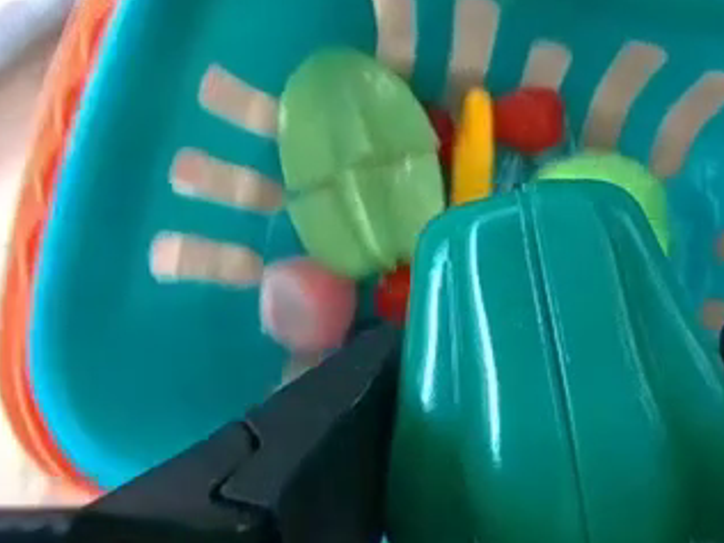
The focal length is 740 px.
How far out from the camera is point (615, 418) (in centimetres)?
7.9

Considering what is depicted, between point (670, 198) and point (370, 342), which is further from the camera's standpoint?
point (670, 198)

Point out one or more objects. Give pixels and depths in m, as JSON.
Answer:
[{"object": "green pepper", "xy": [567, 420], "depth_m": 0.081}]

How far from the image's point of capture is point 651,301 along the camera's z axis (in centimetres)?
8.5

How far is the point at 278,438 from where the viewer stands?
0.074 m

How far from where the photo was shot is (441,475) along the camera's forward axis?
0.284 feet

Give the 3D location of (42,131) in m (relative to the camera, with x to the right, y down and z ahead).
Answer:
(-0.078, -0.035, 0.202)

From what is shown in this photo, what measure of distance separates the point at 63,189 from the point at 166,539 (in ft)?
0.533

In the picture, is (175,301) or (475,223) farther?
(175,301)

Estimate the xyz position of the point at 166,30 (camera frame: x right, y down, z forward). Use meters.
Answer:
(-0.050, -0.063, 0.203)

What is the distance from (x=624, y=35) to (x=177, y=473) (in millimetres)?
182

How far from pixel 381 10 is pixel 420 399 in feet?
0.567

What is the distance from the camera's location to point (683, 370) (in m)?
0.082

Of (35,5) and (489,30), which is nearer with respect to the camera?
(489,30)

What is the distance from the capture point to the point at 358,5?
0.230m

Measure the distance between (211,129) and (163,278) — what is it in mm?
48

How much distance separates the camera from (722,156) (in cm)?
24.1

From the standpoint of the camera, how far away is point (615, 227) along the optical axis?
0.287ft
